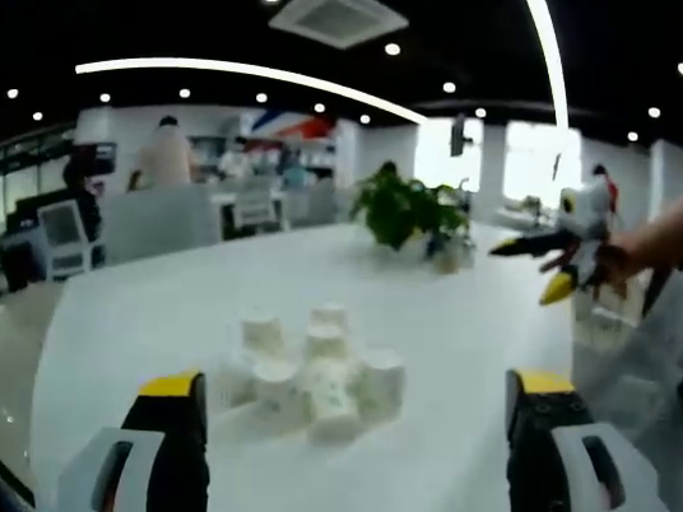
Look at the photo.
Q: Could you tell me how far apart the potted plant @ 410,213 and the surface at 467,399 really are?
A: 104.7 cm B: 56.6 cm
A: B
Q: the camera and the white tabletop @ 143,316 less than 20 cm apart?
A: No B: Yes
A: A
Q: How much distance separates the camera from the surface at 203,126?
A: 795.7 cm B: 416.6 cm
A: B
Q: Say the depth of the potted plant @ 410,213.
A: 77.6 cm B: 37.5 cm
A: A
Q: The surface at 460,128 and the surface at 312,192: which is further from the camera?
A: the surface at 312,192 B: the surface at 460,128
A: A
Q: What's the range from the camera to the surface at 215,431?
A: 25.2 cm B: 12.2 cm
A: A
